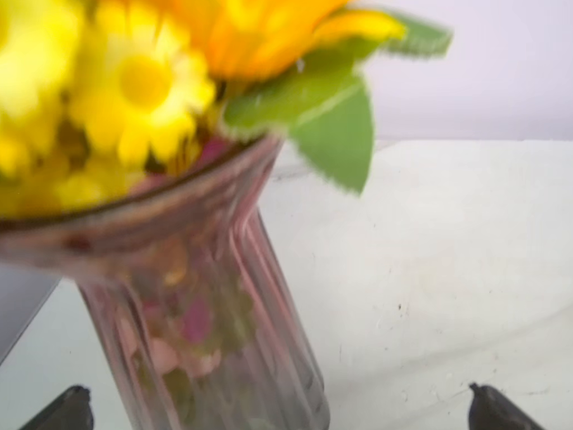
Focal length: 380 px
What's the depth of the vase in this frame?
11.6 cm
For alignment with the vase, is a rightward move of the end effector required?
No
